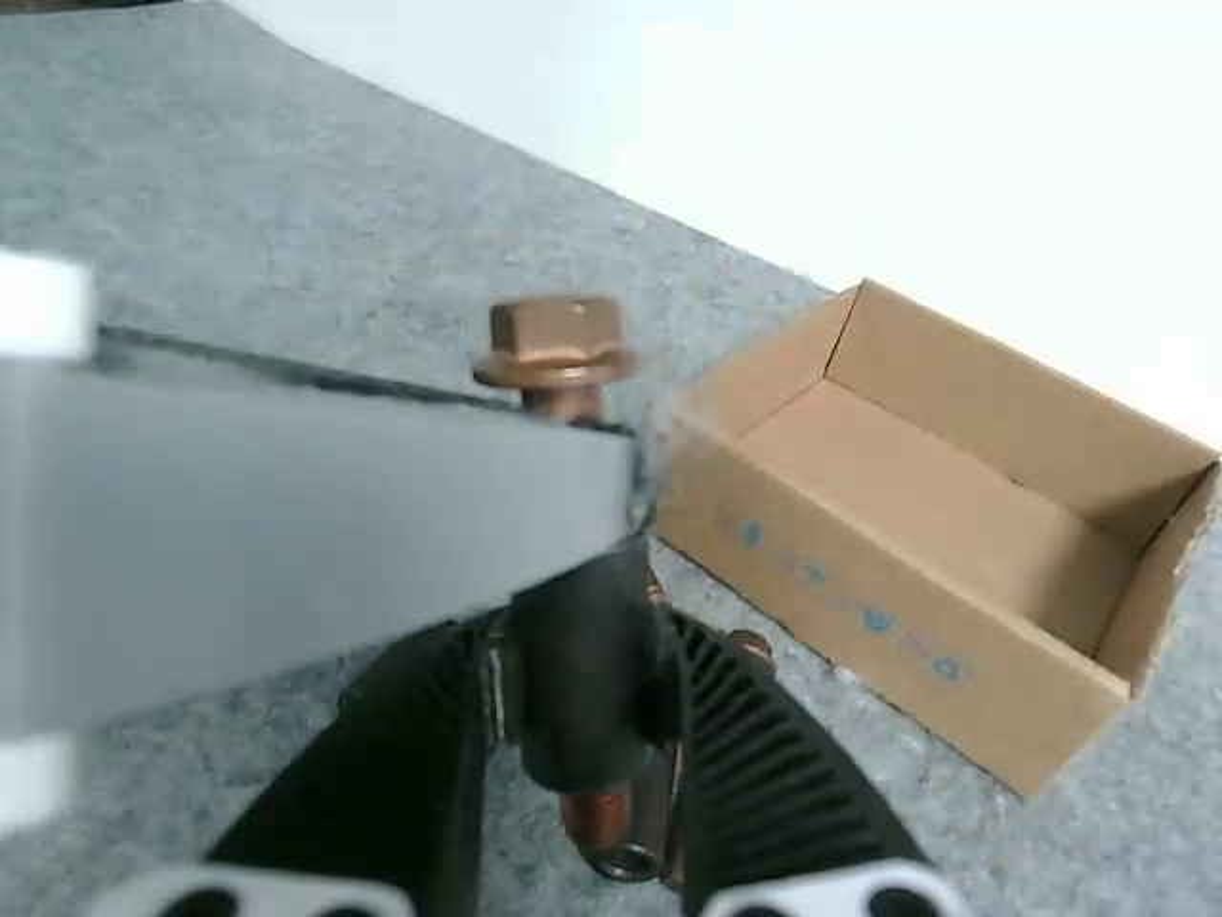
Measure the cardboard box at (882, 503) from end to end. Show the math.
Actual span ≈ 15.0 cm
Opposite edges: (678, 401), (1159, 642)
Span in the image = √((1159 - 678)² + (642 - 401)²) = 538 px
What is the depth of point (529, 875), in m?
0.201
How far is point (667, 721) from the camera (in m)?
0.114
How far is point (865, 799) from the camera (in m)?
0.084
